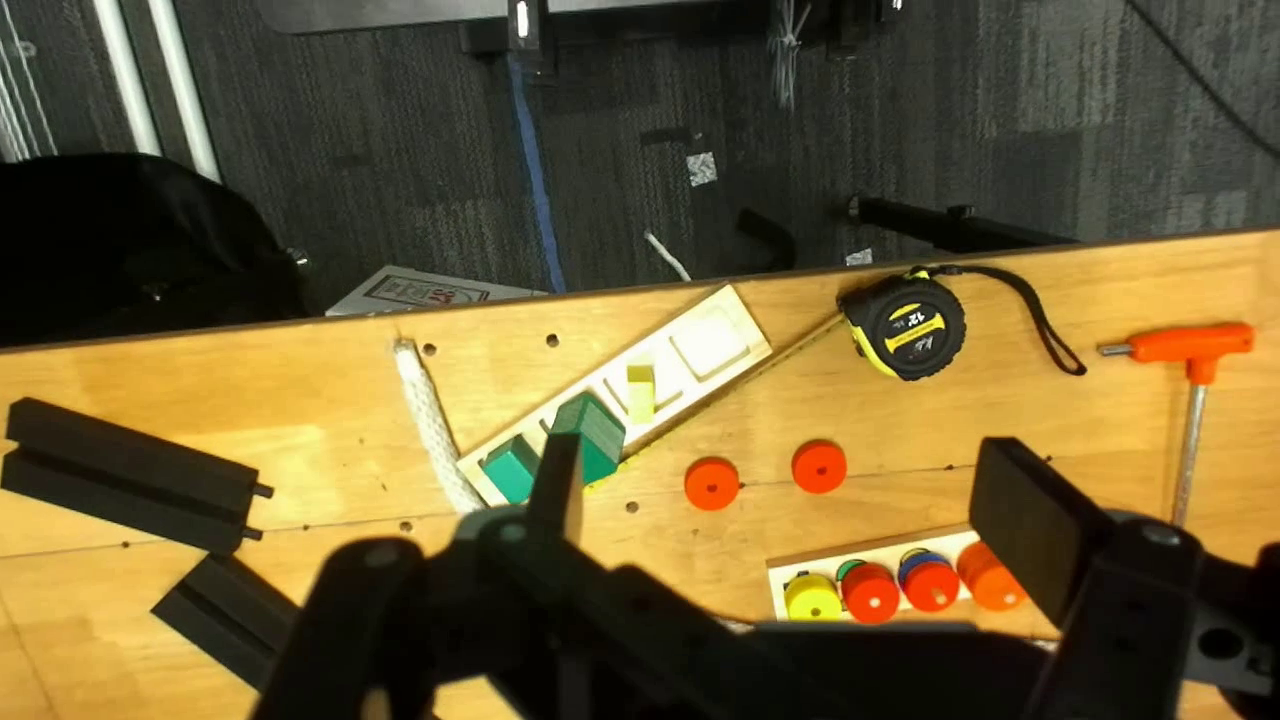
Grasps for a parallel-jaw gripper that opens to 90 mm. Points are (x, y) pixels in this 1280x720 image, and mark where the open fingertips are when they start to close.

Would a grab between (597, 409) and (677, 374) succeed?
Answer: No

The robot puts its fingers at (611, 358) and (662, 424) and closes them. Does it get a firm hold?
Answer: Yes

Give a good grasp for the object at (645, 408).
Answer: [[614, 357], [662, 423]]

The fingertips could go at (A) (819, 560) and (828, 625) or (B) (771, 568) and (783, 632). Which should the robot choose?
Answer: A

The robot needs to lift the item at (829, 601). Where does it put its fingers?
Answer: [[833, 563], [841, 617]]

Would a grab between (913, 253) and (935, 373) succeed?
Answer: Yes

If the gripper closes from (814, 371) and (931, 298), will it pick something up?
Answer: No

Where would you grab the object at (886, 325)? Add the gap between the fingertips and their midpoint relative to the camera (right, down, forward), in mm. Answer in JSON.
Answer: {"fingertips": [[857, 370], [945, 266]], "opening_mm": 84, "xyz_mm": [164, -28, 466]}

